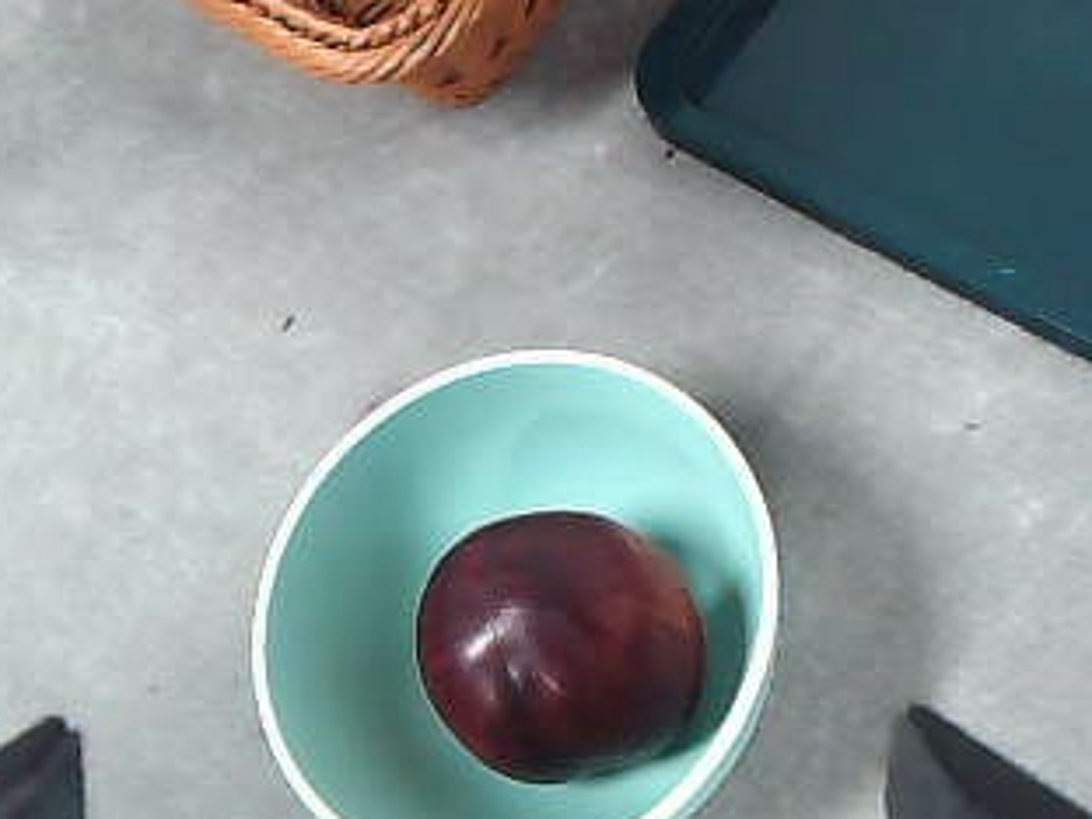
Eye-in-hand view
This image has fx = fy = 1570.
(1) Which way, left or right, should the plum be dragged across the image to reach the bowl at (348,603)?
Solution: Left
(2) Looking at the gripper camera image, is the plum wider than 4 cm? Reply YES or NO.
Solution: YES
